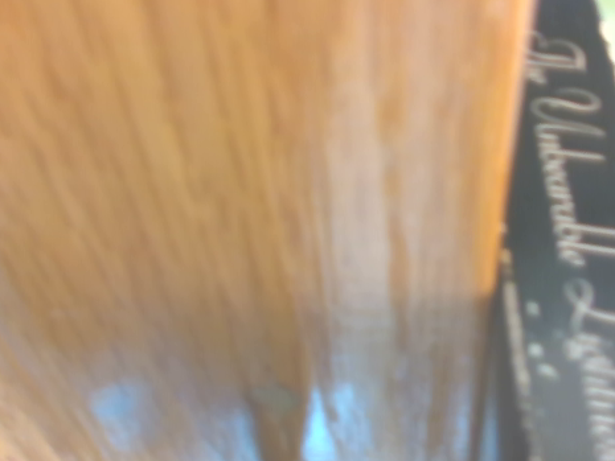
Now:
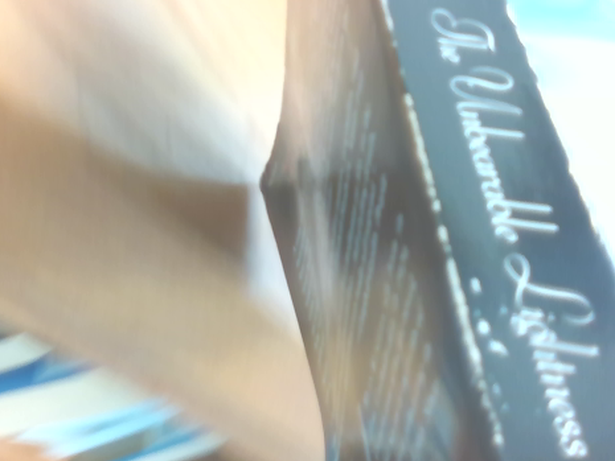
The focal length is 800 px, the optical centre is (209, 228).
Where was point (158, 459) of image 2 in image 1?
out of view
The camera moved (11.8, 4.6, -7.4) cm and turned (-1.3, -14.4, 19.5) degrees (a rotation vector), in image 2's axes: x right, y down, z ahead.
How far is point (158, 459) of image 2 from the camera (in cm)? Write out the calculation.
In image 1: out of view, so can't triangulate
Estimated depth ~ 54.1 cm
